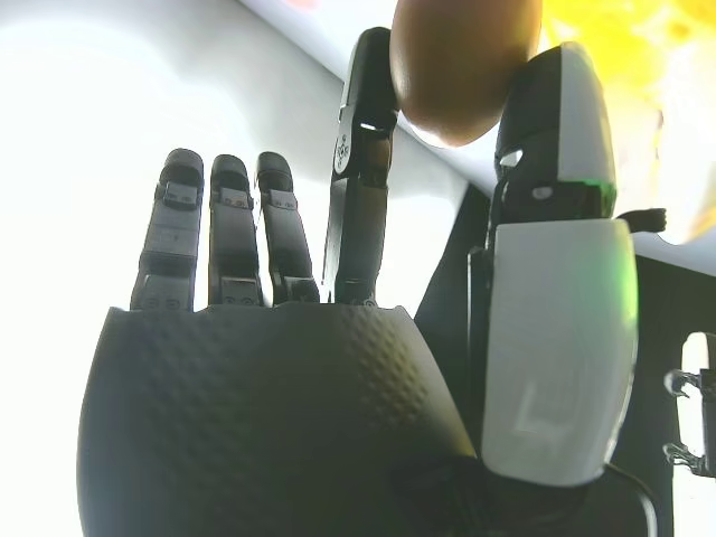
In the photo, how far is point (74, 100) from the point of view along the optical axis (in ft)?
1.108

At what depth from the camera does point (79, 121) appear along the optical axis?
0.344 m

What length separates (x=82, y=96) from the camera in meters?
0.341
